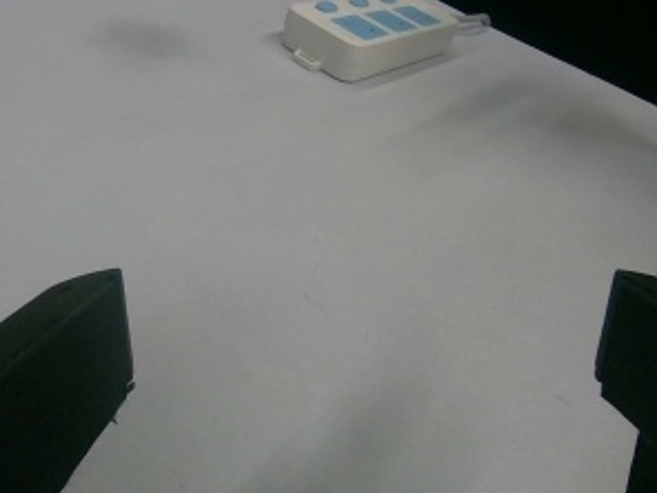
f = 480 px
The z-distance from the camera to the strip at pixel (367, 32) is 34.8 cm.
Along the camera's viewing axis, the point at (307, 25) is 34.0 cm out.
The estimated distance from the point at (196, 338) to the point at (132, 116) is 14.1 cm.
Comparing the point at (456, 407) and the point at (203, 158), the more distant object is the point at (203, 158).
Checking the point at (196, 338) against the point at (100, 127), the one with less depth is the point at (196, 338).
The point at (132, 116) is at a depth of 25.1 cm.
